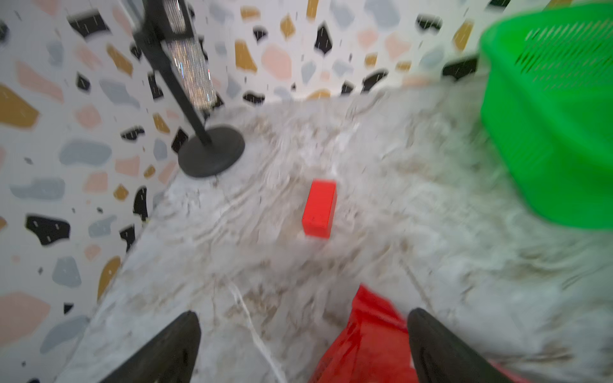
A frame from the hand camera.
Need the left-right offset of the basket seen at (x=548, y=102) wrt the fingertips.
Right by 21.0 cm
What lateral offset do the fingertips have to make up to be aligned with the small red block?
Right by 1.5 cm
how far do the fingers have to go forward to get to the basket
Roughly 13.7 cm
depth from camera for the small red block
Roughly 21.7 cm
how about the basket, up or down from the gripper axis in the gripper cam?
Up
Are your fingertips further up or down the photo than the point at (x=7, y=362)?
Up
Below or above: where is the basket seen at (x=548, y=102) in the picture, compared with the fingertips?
Above
